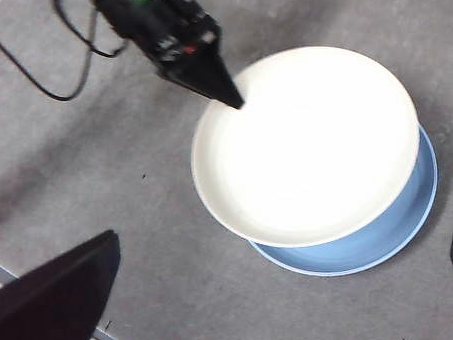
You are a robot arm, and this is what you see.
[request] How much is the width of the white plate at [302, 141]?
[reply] Around 195 mm.
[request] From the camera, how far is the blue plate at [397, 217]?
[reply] Around 409 mm.
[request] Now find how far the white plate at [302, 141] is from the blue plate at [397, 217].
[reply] Around 110 mm.
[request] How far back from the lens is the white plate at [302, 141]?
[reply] Around 419 mm.
